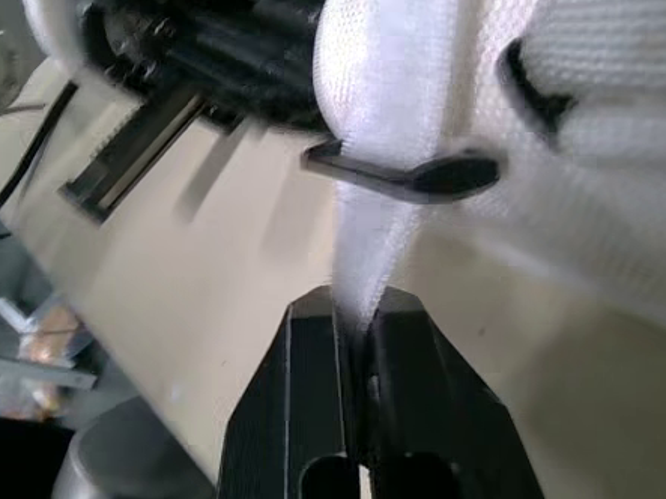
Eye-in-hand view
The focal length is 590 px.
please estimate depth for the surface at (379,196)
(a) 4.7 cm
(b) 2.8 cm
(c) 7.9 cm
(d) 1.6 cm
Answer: (c) 7.9 cm
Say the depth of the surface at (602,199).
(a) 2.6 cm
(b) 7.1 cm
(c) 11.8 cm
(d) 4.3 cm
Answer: (b) 7.1 cm
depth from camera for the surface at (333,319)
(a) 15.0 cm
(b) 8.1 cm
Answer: (b) 8.1 cm
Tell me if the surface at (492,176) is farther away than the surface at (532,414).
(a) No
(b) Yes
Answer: (a) No
